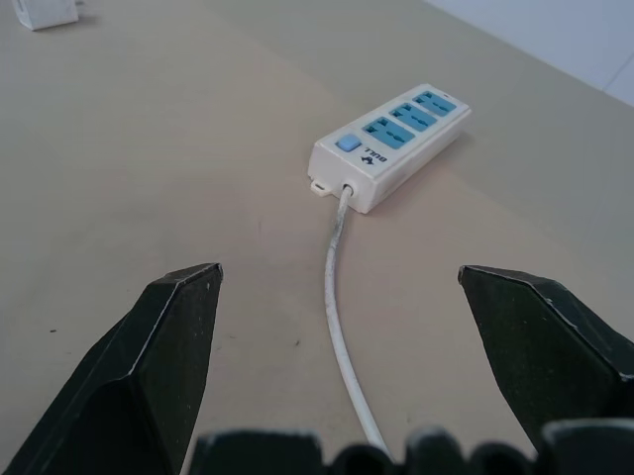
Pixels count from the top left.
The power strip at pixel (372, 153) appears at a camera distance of 27.5 cm.
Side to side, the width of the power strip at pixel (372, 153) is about 5.9 cm.
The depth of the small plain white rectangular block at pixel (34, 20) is 35.3 cm.
